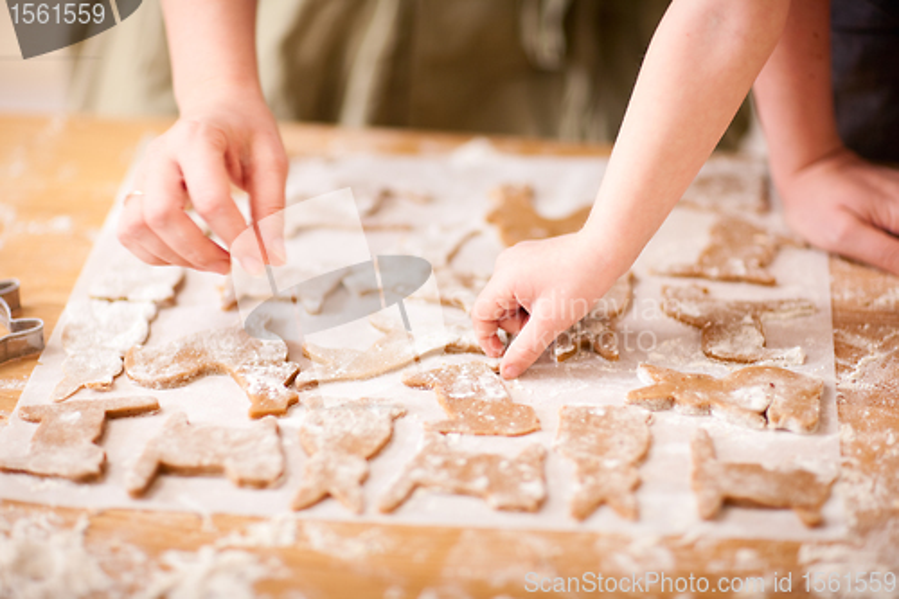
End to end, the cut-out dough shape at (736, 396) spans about 8.5 cm.
